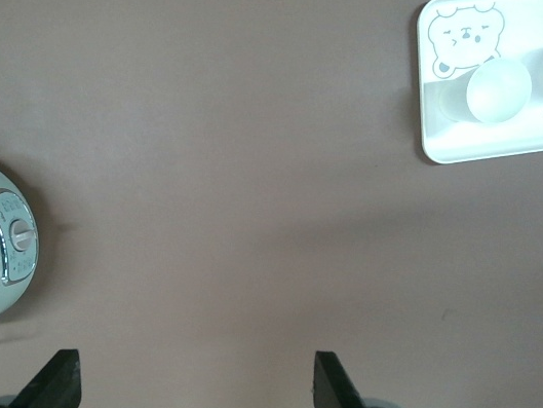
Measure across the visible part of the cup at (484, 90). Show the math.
Physical span ≈ 7.2 cm
Edge pixels: (474, 69), (500, 122)
Apparent span = √((500 − 474)² + (122 − 69)²) = 59 px
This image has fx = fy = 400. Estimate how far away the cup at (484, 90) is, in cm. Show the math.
Depth = focal length × physical span / apparent span = 400 × 7.2 / 59 = 48.8 cm
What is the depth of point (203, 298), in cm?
60.5
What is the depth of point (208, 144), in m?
0.56
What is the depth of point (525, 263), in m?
0.59
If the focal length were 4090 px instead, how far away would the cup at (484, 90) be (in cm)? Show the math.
Depth = focal length × physical span / apparent span = 4090 × 7.2 / 59 = 499.1 cm
